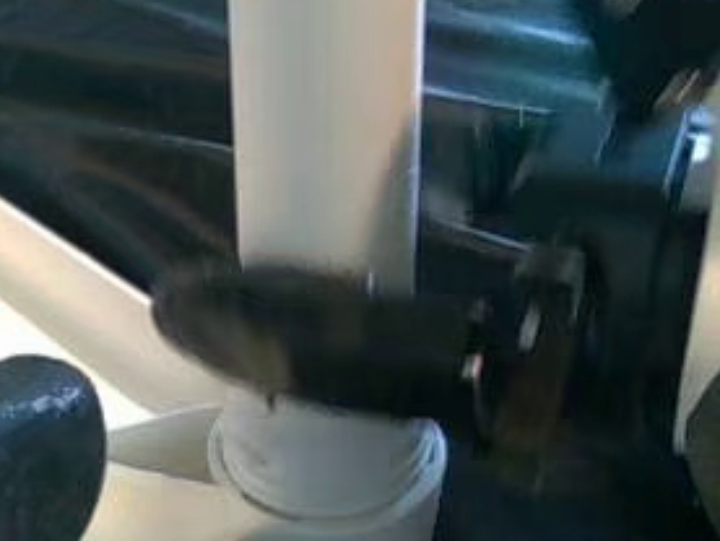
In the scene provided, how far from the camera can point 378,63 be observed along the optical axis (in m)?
0.19

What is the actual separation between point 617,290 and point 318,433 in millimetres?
67

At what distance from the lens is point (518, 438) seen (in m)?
0.20

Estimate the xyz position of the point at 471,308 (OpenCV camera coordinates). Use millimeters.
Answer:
(21, 7, 193)

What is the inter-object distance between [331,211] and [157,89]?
0.26 m

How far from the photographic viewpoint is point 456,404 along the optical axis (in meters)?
0.20

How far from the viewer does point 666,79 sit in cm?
19.0

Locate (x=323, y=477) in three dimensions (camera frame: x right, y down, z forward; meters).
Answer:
(-0.008, 0.044, 0.222)

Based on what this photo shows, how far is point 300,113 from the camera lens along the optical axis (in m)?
0.19

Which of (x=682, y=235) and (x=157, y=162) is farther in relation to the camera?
(x=157, y=162)

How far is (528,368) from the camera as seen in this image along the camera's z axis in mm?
192

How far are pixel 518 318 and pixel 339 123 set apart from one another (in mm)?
48

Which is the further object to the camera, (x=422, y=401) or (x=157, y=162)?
(x=157, y=162)

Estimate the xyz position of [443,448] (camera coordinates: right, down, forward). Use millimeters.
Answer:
(19, 41, 242)

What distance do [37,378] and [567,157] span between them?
0.454ft

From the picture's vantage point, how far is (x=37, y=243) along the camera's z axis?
1.031 feet

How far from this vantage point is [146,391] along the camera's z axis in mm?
283

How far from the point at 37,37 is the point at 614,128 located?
1.089ft

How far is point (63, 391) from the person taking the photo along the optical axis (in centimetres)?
9.1

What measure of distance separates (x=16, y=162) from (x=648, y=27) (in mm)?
260
